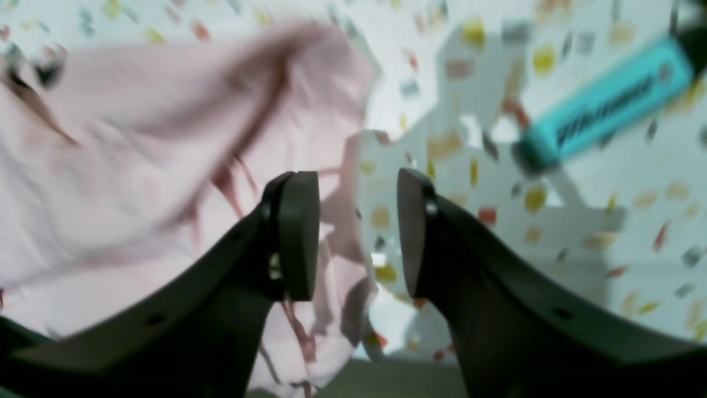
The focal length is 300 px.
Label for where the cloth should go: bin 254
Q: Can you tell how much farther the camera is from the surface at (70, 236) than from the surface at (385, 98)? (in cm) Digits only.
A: 2.9
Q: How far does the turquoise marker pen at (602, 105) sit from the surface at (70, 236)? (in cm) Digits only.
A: 29.7
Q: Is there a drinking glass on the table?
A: No, there is no drinking glass in view.
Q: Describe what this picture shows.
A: Two dark gripper fingers reach over a speckled, terrazzo-patterned surface with a crumpled pale pink cloth on the left and a turquoise pen-like object at the upper right.
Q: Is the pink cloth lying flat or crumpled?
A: Crumpled, with loose folds
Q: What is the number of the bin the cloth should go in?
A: Bin 254
